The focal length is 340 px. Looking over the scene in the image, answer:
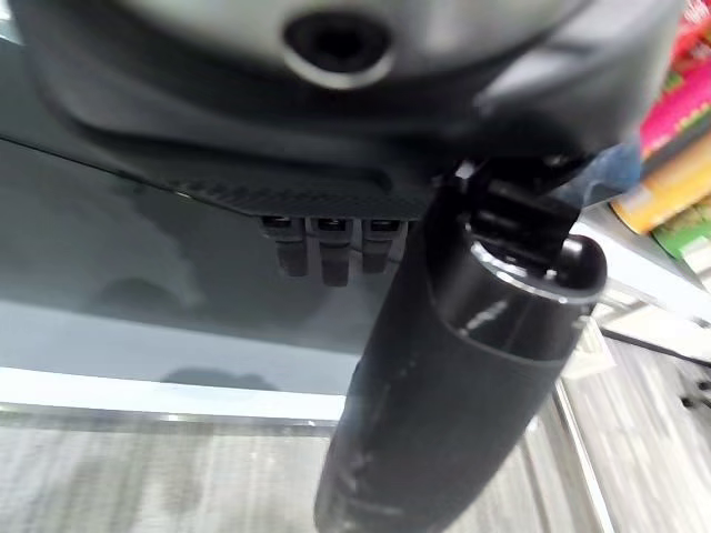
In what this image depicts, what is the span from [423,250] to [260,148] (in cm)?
3.3

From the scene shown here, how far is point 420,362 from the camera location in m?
0.063

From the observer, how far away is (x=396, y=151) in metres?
0.055

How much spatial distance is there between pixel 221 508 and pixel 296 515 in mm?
114

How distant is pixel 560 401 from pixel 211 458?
913 millimetres

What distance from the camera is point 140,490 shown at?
0.473 meters

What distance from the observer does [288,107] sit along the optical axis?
0.049m

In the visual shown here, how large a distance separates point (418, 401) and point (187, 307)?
1.542ft

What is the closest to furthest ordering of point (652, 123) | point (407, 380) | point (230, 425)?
point (407, 380) < point (652, 123) < point (230, 425)

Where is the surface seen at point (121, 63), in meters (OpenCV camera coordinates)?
(-0.032, -0.028, 0.044)

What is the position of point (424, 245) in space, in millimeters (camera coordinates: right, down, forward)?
(10, -7, 64)

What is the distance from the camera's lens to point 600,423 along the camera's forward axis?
1.004 meters

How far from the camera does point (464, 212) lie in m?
0.061

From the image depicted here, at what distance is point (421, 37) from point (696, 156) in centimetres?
50.2

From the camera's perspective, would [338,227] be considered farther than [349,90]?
Yes

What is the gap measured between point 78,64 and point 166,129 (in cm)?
1.2

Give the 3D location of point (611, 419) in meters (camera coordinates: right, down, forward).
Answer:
(0.729, 0.415, 1.035)

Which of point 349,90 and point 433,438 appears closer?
point 349,90

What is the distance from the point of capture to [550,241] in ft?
0.201

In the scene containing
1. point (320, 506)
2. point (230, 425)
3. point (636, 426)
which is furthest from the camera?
point (636, 426)

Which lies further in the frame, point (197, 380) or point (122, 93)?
point (197, 380)

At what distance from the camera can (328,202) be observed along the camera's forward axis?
76 millimetres

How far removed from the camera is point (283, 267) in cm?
15.9
